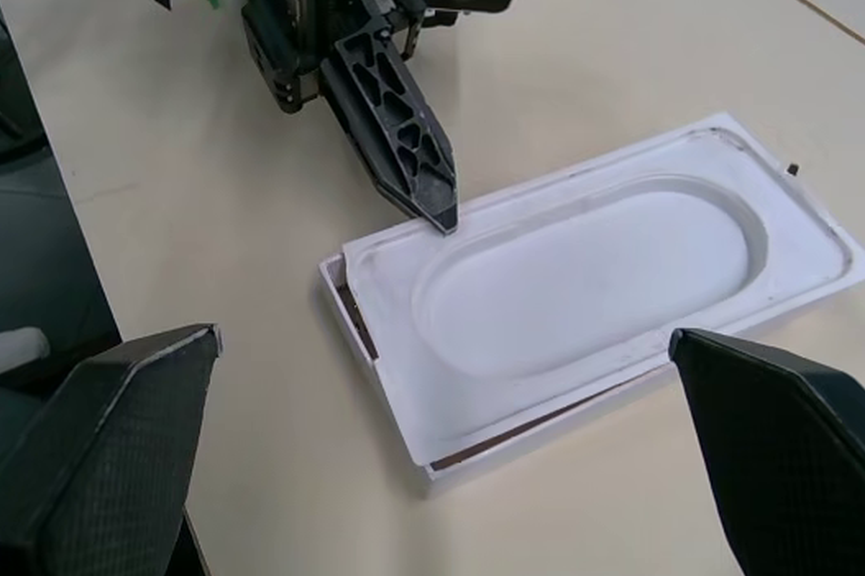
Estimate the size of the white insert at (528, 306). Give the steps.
Actual span: about 17.1 cm
Endpoints: (370, 362), (819, 206)
Apparent span = sqrt((819 - 370)^2 + (362 - 206)^2) = 475 px
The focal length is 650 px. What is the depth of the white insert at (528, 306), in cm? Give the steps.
Distance from the camera = focal length * actual span / apparent span = 650 * 17.1 / 475 = 23.4 cm
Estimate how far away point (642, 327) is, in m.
0.216
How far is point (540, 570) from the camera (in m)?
0.192
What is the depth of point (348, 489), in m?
0.208
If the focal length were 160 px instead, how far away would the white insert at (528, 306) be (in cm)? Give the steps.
Distance from the camera = focal length * actual span / apparent span = 160 * 17.1 / 475 = 5.8 cm
